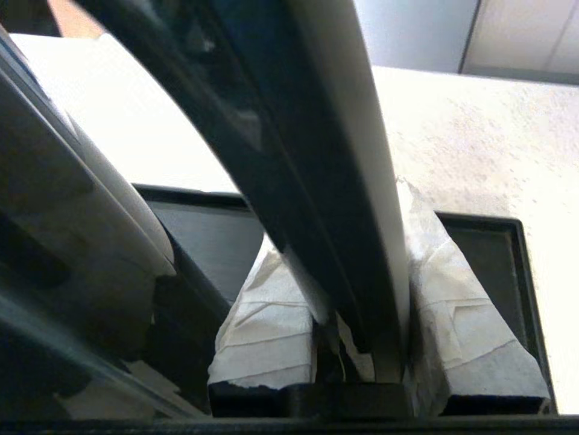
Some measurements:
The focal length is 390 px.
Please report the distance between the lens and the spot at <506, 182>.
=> 32.9 cm
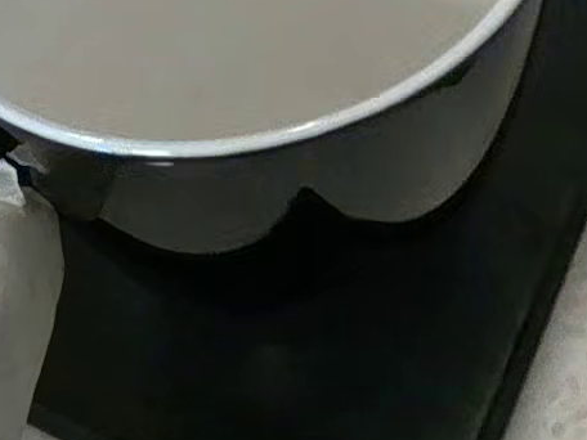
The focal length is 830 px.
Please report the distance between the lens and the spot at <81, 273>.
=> 19.6 cm
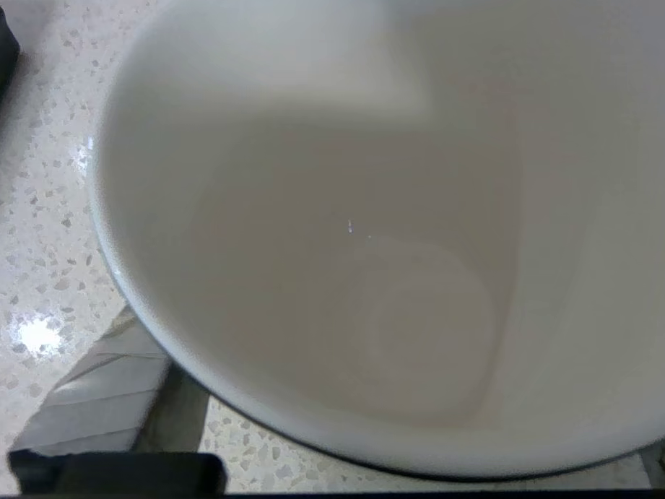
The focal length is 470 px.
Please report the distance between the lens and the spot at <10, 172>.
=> 17.8 cm
